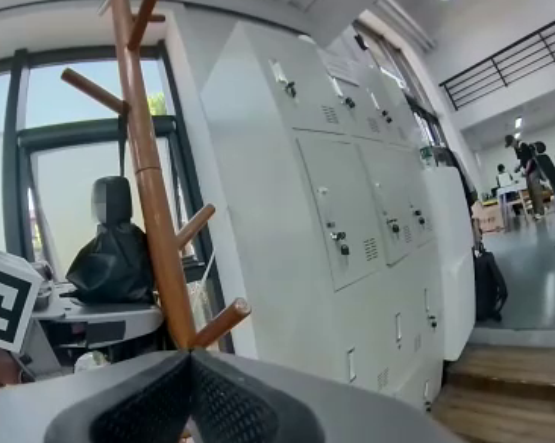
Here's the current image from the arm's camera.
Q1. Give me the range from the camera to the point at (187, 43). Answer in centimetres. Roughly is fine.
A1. Approx. 101 centimetres

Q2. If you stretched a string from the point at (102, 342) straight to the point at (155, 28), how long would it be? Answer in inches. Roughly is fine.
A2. Approx. 69 inches

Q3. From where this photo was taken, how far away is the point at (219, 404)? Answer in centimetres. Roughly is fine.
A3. Approx. 7 centimetres

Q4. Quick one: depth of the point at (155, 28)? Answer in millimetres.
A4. Approx. 1081 millimetres

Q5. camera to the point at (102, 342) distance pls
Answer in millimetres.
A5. Approx. 137 millimetres

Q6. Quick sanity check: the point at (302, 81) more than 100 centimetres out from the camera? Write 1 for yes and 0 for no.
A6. 0

